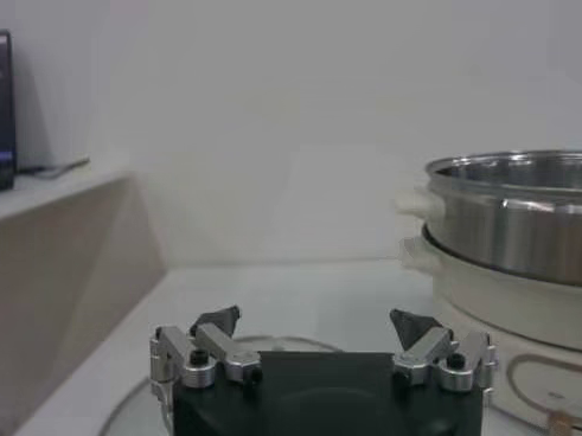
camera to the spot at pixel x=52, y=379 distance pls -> 0.889 meters
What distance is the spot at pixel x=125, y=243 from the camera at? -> 0.796 meters
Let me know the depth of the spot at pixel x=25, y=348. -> 0.877 meters
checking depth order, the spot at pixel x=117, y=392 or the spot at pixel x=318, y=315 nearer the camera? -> The spot at pixel x=117, y=392
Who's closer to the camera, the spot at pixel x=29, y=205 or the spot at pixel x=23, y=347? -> The spot at pixel x=29, y=205
